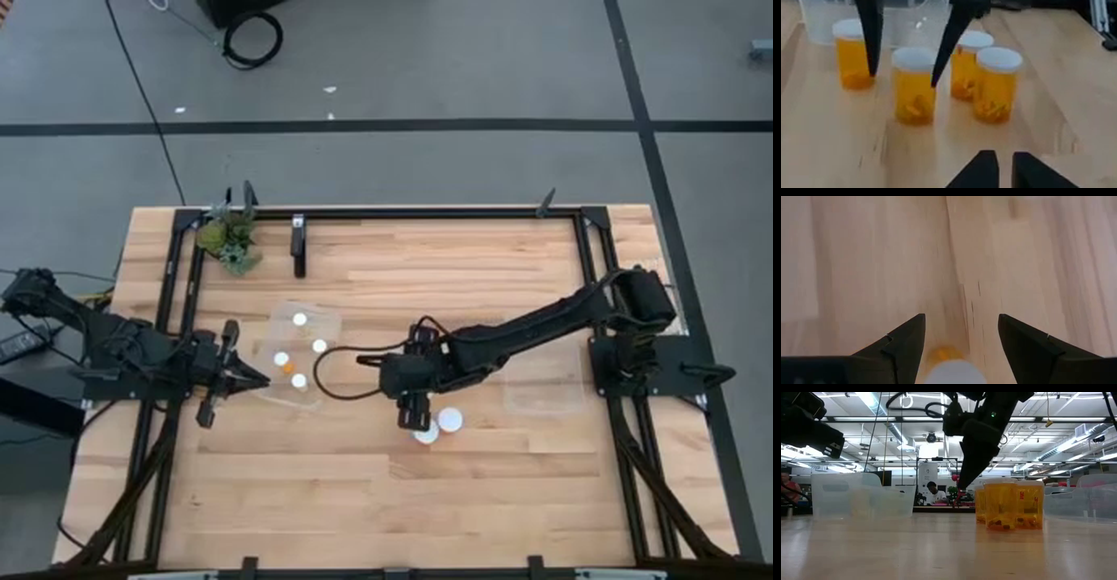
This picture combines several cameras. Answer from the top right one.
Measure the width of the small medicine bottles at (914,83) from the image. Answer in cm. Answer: 3.5 cm.
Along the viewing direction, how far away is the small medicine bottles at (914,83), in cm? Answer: 38.0 cm.
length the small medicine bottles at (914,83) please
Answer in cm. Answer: 7.5 cm.
